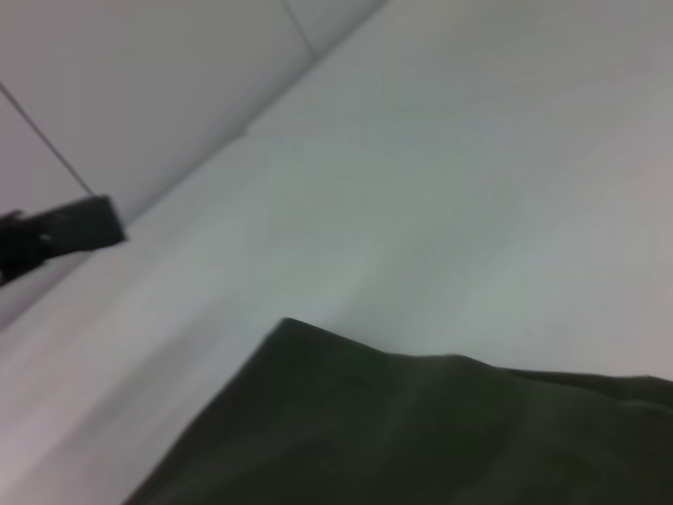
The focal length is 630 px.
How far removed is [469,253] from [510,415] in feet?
0.543

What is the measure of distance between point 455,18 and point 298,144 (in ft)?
0.801

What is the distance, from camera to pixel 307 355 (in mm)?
320

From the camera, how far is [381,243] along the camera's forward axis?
1.392 feet

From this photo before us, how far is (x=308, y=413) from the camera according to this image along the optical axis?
275mm

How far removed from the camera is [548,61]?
514 mm

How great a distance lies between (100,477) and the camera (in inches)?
14.87

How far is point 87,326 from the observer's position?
23.55 inches

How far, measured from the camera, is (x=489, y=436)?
0.665 feet

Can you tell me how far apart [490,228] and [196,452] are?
7.90 inches

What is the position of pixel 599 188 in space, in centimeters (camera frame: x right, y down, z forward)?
(13.8, -3.6, 34.5)

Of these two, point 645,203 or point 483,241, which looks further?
point 483,241

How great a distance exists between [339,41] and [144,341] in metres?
0.643

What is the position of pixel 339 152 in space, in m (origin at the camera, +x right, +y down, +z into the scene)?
(-0.003, -0.099, 0.607)

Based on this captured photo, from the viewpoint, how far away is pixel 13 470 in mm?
445

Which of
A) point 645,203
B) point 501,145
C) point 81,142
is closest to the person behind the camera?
point 645,203

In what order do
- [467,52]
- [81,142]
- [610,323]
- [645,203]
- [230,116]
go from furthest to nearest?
[230,116]
[81,142]
[467,52]
[645,203]
[610,323]

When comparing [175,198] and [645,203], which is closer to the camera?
[645,203]

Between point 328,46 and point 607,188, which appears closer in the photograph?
point 607,188

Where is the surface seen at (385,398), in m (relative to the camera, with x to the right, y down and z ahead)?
(0.017, 0.055, 0.248)

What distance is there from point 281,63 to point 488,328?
72.2 centimetres

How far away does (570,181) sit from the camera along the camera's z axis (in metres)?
0.365
